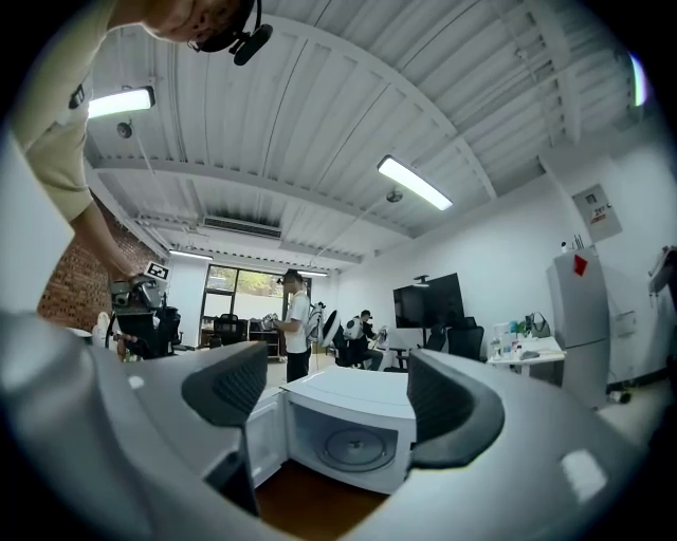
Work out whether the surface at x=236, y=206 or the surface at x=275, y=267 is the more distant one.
the surface at x=275, y=267
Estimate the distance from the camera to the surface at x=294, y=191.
approx. 225 cm
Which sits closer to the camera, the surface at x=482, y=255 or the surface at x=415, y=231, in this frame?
the surface at x=482, y=255
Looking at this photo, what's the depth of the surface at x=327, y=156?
approx. 183 cm
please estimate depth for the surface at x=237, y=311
approx. 385 cm
